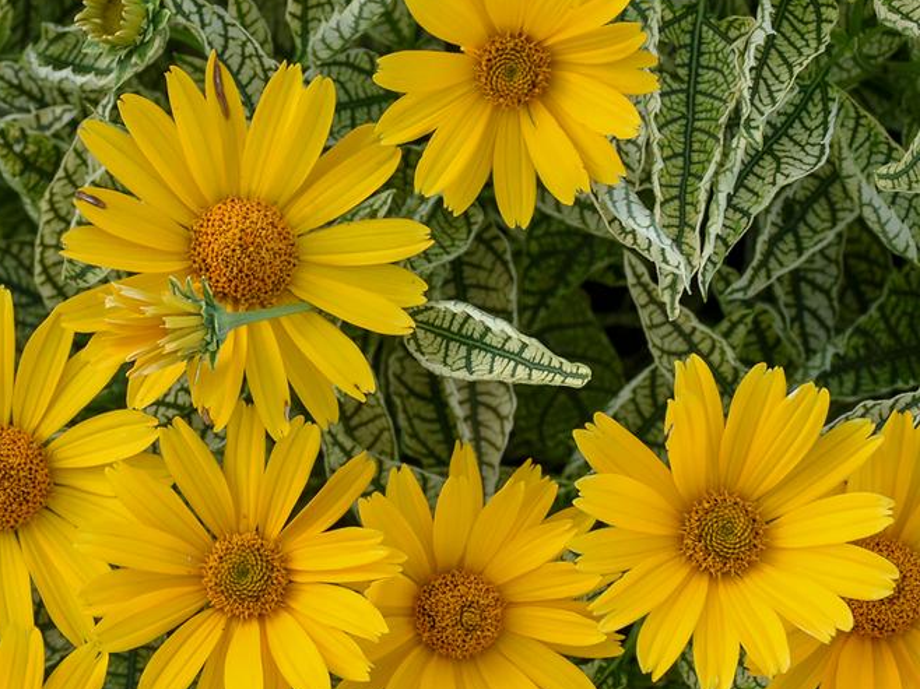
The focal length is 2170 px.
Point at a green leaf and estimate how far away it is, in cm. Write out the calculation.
Pixel: (691, 115)
Edges: (688, 266), (702, 3)
Size in the image = sqrt((702 - 688)^2 + (266 - 3)^2) = 263 px
Actual size: about 5.4 cm
Distance = focal length * actual size / size in the image = 2170 * 5.4 / 263 = 44.6 cm
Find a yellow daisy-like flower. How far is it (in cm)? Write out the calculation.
Pixel: (246, 241)
Edges: (134, 95), (364, 394)
Size in the image = sqrt((364 - 134)^2 + (394 - 95)^2) = 377 px
Actual size: about 7.3 cm
Distance = focal length * actual size / size in the image = 2170 * 7.3 / 377 = 42.0 cm
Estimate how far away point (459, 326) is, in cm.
44.1
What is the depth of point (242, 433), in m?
0.424
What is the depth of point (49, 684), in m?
0.412
